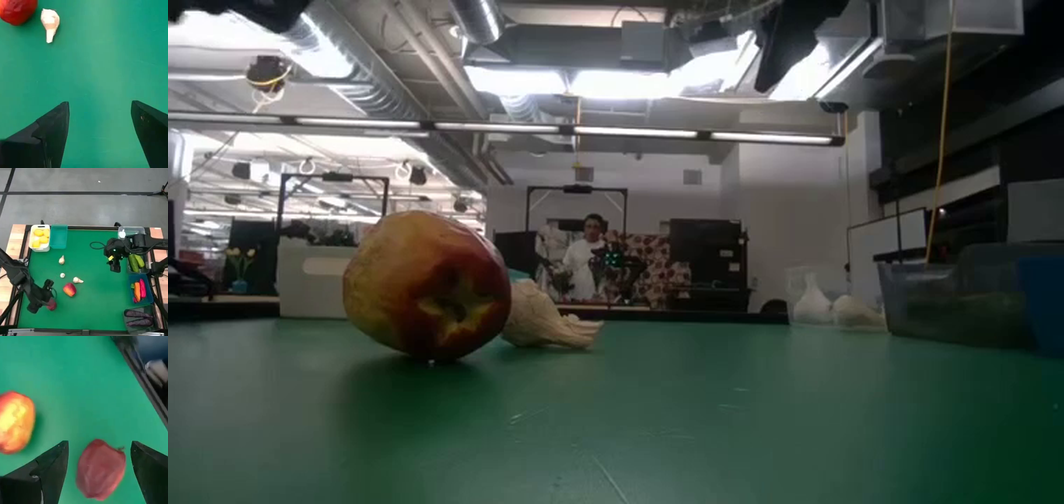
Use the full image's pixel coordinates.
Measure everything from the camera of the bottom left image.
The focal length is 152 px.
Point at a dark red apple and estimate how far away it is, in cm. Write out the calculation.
Location: (100, 469)
Opposite edges: (78, 462), (122, 478)
Size in the image = sqrt((122 - 78)**2 + (478 - 462)**2) = 47 px
Actual size ~ 5.9 cm
Depth = focal length * actual size / size in the image = 152 * 5.9 / 47 = 19.1 cm
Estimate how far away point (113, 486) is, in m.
0.189
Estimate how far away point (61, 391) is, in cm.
27.3
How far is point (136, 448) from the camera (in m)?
0.095
